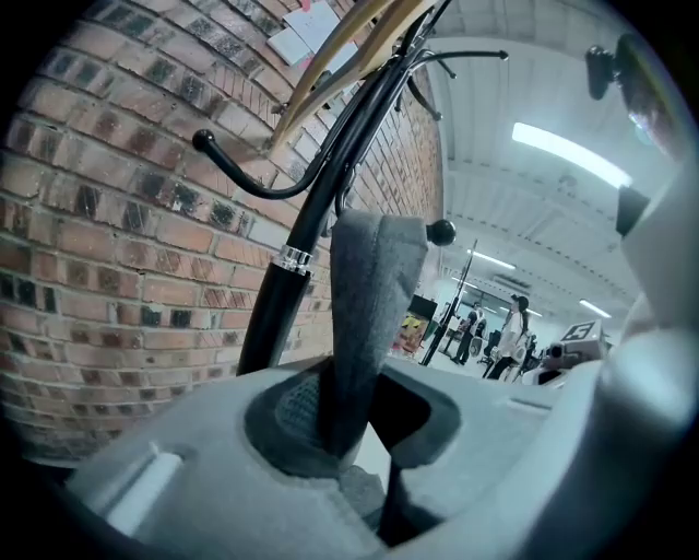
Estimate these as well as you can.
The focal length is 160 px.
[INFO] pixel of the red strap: No red strap in view
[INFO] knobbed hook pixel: [441, 231]
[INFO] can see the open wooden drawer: False
